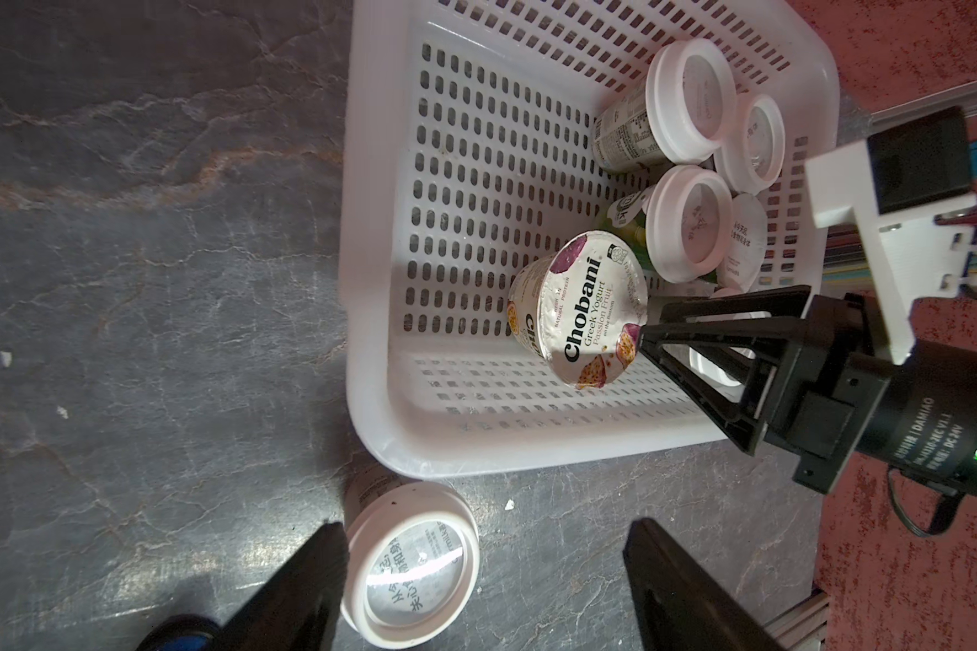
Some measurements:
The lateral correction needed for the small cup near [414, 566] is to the left.
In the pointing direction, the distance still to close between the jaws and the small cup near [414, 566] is 2 in.
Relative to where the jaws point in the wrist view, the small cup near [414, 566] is 4 in down.
